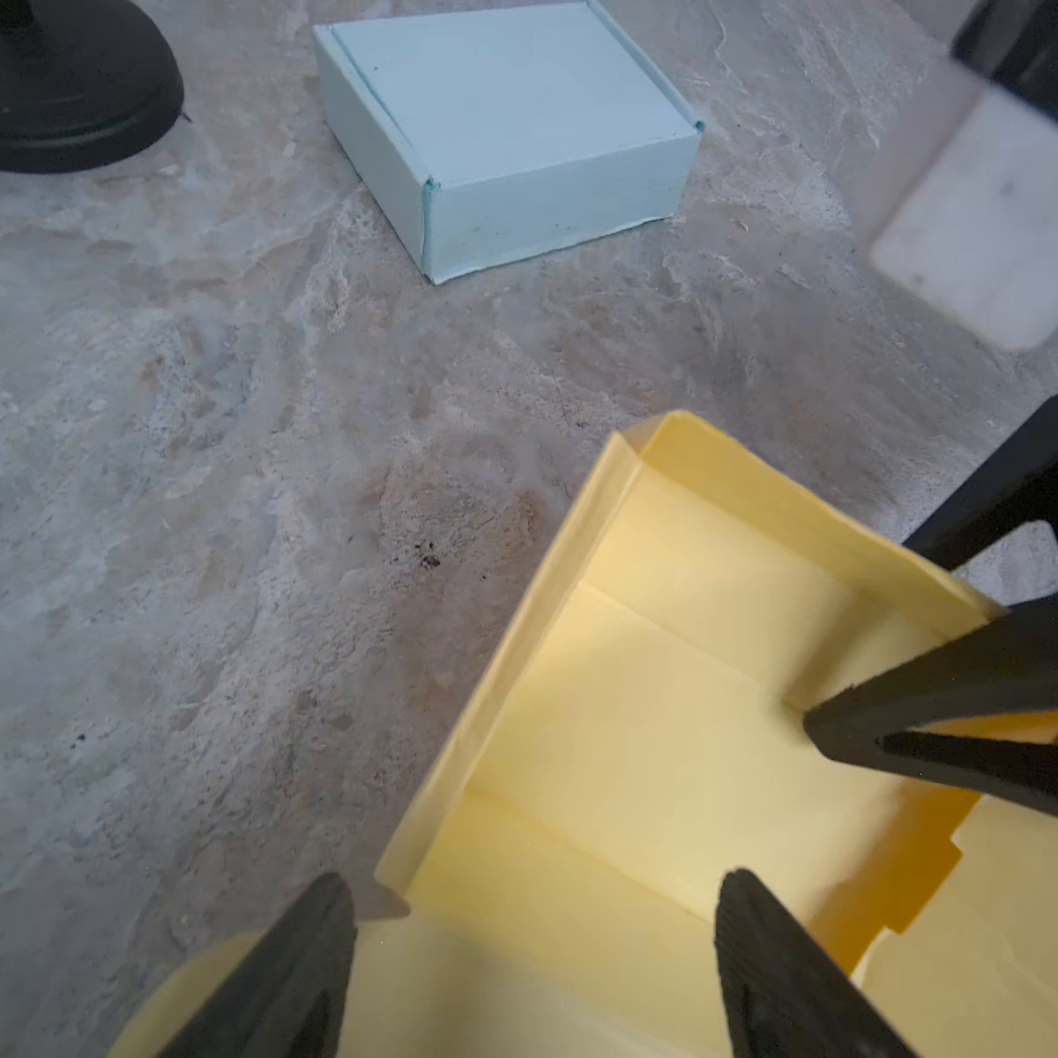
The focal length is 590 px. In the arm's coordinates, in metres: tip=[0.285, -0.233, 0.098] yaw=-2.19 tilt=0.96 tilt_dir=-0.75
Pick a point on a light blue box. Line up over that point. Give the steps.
Light blue box: pixel (518, 134)
Where the gripper would land: (469, 902)
Error right in the picture ≈ 0.004 m
Error up in the picture ≈ 0.278 m
Picture right, in the arm's axes = (cos(yaw), sin(yaw)) = (cos(-2.19), sin(-2.19)) = (-0.580, -0.814)
Picture up, in the arm's axes = (-sin(yaw), cos(yaw)) = (0.814, -0.580)
Move = error right × picture right + error up × picture up = 0.004 × (-0.580, -0.814) + 0.278 × (0.814, -0.580) = (0.224, -0.164) m
New position = tip + move = (0.285, -0.233) + (0.224, -0.164) = (0.509, -0.397) m
Distance to move = √(0.224² + (-0.164)²) = 0.278 m
Lined up before the move (within 0.02 m)? 0.278 ≥ 0.02, so no
